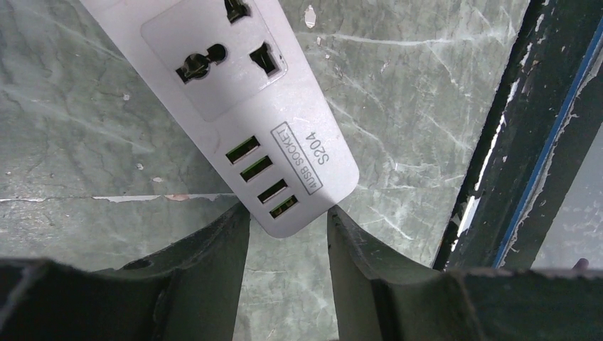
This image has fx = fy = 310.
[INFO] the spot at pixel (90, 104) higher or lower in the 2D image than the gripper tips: higher
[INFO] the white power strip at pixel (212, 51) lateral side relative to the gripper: left
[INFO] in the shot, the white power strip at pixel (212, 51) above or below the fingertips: above
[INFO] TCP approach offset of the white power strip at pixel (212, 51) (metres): 0.010
